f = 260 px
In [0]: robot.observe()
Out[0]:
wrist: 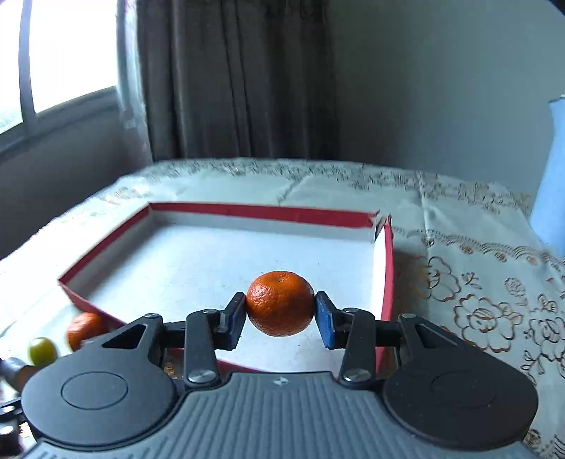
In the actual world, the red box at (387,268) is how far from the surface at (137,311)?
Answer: 9.1 in
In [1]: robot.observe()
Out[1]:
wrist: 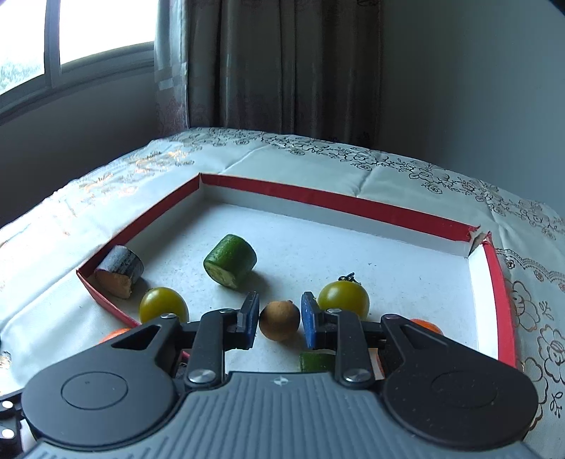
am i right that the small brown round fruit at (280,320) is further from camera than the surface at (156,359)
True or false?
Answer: true
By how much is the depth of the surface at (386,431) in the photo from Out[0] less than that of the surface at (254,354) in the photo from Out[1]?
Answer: 4.7 in
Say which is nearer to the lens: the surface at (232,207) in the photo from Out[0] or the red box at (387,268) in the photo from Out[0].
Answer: the red box at (387,268) in the photo from Out[0]
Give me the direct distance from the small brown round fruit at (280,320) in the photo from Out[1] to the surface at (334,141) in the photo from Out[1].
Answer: 42.9 in
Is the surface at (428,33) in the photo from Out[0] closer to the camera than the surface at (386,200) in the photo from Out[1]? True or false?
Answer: false
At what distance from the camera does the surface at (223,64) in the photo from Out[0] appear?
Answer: 29.0 in
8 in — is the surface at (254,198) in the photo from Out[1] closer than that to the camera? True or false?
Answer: false
